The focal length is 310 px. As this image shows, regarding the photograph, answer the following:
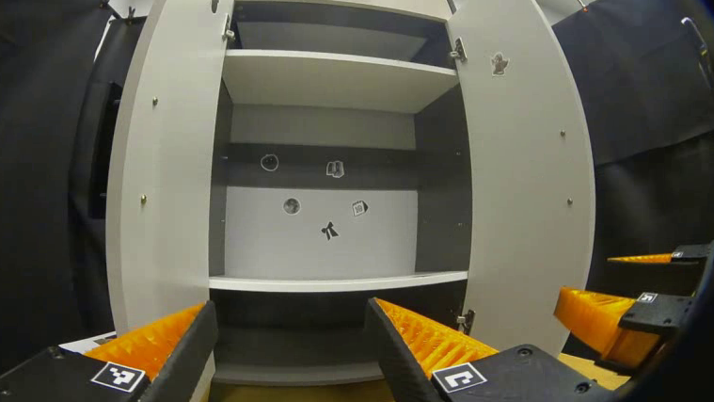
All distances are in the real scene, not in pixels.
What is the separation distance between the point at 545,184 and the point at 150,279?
52.4 cm

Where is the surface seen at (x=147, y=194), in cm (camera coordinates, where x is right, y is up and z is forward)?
(-19.7, 0.3, 23.5)

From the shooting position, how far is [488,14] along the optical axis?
0.444 m

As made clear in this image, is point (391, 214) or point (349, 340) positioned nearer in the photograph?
point (349, 340)

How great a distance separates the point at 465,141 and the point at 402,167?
0.261 metres

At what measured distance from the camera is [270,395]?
1.829 ft

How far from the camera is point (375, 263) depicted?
844 millimetres

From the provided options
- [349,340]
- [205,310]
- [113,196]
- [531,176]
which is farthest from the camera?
[349,340]

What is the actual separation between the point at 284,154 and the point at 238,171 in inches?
5.33

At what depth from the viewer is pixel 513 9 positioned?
373 mm

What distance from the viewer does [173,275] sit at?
0.302 m

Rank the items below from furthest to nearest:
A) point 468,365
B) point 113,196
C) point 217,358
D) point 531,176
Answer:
point 217,358 → point 531,176 → point 113,196 → point 468,365

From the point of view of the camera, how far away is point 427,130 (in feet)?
2.585

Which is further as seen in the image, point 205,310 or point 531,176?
point 531,176

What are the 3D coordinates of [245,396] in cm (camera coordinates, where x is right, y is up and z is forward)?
(-22.8, -53.7, 53.3)

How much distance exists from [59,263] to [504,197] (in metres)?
1.224

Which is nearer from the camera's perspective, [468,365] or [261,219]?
[468,365]

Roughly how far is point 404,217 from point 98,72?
1.297 m

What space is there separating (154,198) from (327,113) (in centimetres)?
63.0

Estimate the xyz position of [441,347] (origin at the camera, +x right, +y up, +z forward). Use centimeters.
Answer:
(3.7, -6.8, 10.7)

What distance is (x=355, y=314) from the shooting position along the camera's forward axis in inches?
31.89

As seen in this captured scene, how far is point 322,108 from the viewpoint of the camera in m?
0.800

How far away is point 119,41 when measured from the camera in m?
0.803
